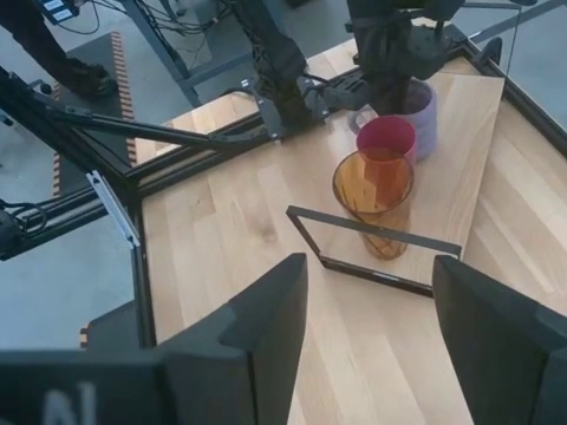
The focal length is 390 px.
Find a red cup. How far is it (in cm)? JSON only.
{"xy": [389, 131], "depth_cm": 51.4}
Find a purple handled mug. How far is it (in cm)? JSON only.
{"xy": [419, 116], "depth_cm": 52.7}
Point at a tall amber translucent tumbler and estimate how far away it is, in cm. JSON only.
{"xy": [372, 178], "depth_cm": 49.1}
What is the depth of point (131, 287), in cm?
73.1
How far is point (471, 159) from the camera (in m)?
0.60
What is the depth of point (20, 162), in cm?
227.0
